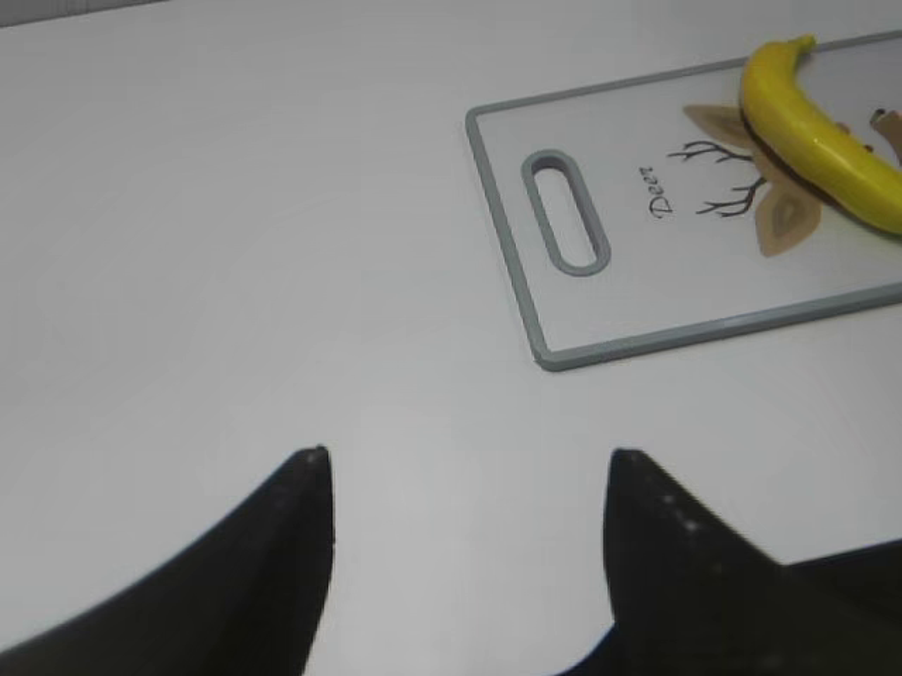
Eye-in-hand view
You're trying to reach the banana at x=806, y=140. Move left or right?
I'm going with right.
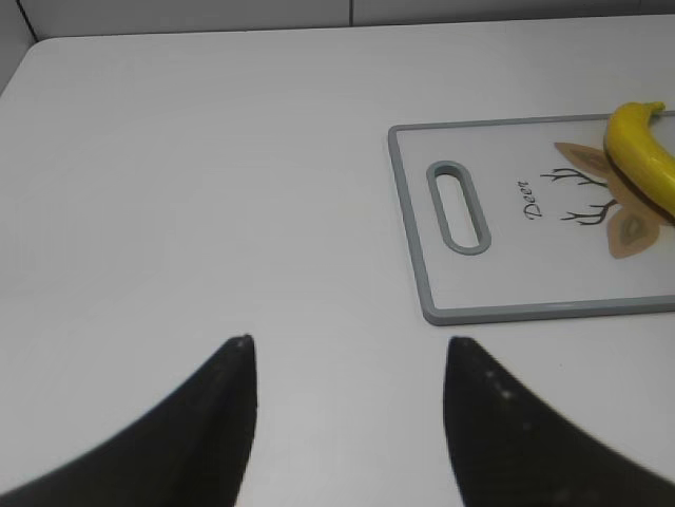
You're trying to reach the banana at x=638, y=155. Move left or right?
I'm going with right.
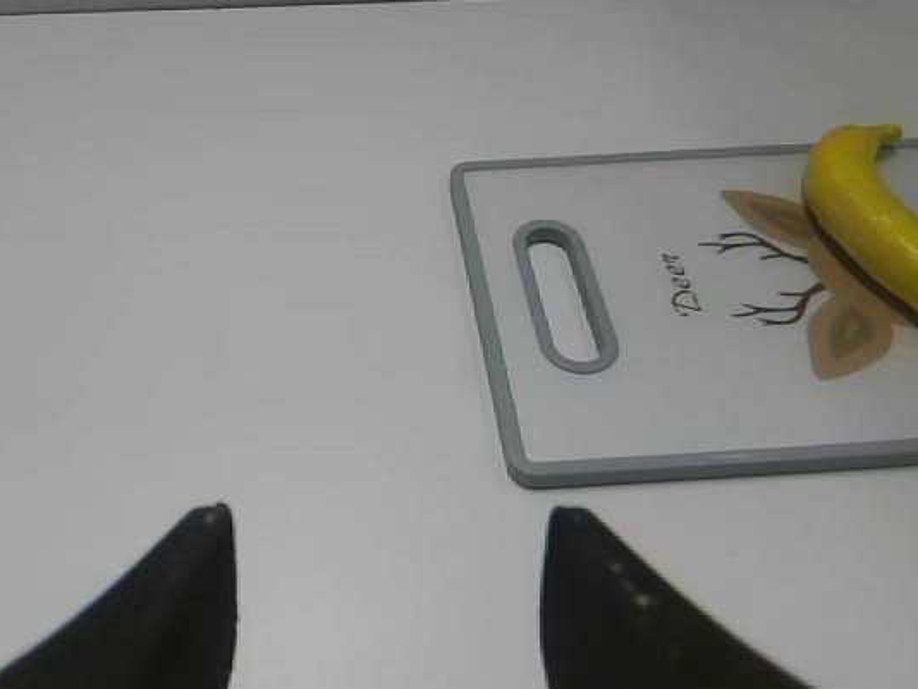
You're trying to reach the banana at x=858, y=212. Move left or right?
I'm going with right.
